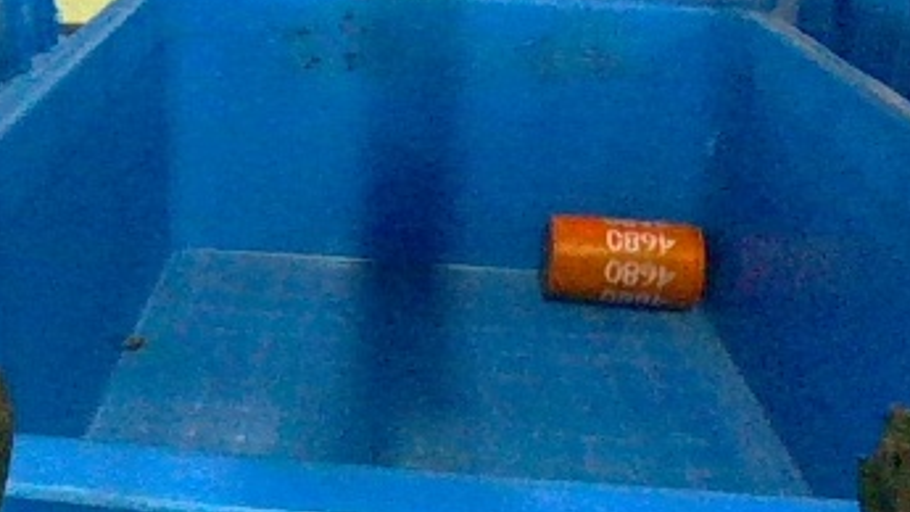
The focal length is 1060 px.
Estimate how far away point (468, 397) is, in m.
0.485
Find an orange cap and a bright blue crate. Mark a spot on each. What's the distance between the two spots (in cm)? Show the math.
Orange cap: at (600, 259), depth ≈ 54.3 cm
Bright blue crate: at (354, 505), depth ≈ 16.5 cm
Gap across the image ≈ 14.3 cm
Depth gap = 54.3 - 16.5 = 37.8 cm
Total distance = √(gap across the image² + depth gap²) = √(14.3² + 37.8²) = 40.4 cm
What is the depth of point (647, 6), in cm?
54.0
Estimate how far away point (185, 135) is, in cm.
57.7
